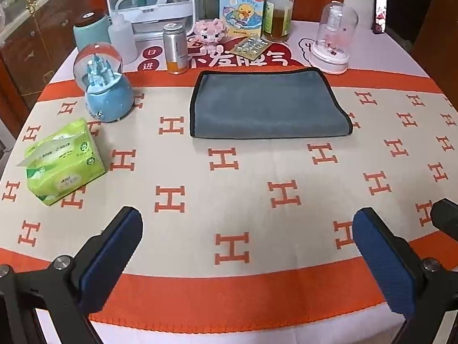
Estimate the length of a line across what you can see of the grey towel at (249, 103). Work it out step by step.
Actual size ≈ 29.6 cm
Edges: (190, 105), (337, 102)
Size in pixels = √((337 - 190)² + (105 - 102)²) = 147 px
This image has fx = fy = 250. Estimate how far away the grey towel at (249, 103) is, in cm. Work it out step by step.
Depth = focal length · actual size / size in pixels = 250 · 29.6 / 147 = 50.3 cm
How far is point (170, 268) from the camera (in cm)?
29.4
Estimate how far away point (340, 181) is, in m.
0.397
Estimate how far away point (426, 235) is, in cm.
32.9
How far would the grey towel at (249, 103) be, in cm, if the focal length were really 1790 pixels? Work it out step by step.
Depth = focal length · actual size / size in pixels = 1790 · 29.6 / 147 = 360.4 cm
